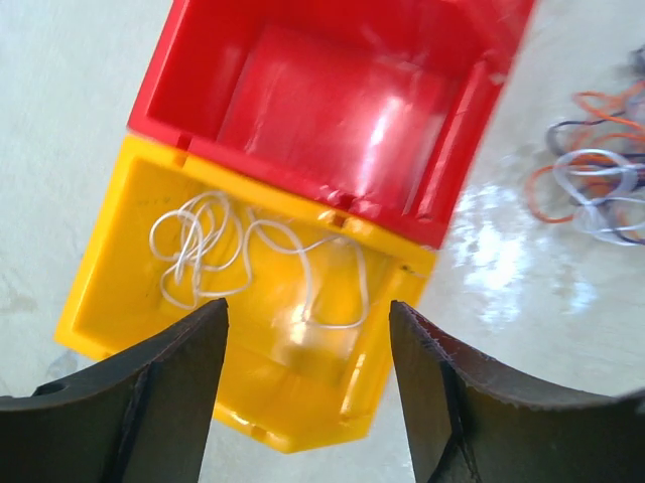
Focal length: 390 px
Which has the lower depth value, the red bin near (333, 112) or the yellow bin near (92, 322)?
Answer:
the yellow bin
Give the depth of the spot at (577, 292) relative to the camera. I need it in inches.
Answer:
9.7 in
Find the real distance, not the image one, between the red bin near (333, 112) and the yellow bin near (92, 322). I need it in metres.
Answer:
0.195 m
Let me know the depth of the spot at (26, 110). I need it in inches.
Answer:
11.8 in
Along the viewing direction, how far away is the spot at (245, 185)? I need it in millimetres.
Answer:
195 mm
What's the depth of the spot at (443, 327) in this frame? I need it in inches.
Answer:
10.1 in
